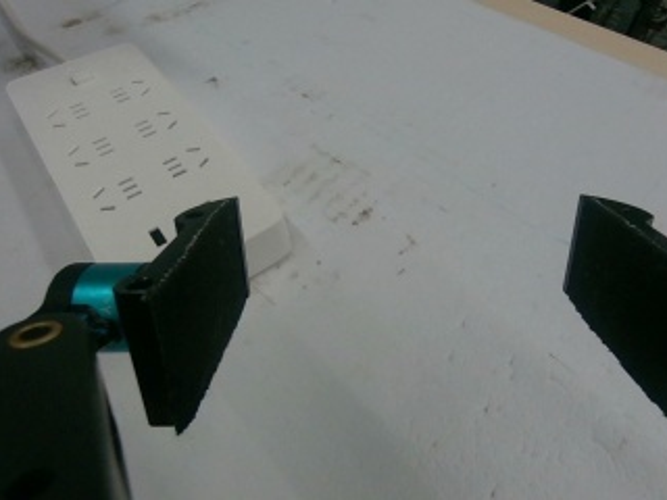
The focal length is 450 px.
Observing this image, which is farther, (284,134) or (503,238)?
(284,134)

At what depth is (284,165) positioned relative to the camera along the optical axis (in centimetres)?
29.3

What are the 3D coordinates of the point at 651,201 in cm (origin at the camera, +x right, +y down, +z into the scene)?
(19.1, -3.0, 25.6)

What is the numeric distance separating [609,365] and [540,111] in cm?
19.1

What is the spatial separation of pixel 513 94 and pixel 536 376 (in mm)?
217

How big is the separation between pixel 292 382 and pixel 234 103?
21.8cm

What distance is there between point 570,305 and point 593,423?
0.059 m

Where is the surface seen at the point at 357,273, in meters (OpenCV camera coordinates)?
(0.013, 0.013, 0.240)

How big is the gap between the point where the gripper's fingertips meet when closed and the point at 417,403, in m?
0.107

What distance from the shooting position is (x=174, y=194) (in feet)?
0.795

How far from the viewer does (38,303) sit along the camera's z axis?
24.3cm

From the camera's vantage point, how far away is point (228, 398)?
20.6cm

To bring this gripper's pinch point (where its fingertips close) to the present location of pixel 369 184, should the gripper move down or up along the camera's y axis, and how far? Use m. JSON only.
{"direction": "up", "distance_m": 0.047}

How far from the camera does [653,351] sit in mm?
81

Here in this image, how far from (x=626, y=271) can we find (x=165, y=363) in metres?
0.089

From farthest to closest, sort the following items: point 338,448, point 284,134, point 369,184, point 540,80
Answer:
1. point 540,80
2. point 284,134
3. point 369,184
4. point 338,448

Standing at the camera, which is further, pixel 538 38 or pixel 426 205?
pixel 538 38

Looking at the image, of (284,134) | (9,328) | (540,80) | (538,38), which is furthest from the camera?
(538,38)

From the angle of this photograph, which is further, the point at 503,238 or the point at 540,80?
the point at 540,80

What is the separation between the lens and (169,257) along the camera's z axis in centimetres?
8.5

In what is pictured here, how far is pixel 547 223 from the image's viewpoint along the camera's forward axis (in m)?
0.252

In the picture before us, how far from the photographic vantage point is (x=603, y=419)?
186 mm

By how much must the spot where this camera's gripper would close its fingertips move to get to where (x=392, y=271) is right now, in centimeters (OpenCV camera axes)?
(1.4, 0.5, 12.8)

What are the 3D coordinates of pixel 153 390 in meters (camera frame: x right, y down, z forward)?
(-0.030, 0.024, 0.079)

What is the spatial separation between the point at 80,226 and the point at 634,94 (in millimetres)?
373

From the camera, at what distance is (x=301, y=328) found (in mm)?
224

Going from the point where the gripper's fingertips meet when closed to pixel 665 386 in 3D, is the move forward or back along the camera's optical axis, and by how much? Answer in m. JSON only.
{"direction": "back", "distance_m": 0.034}
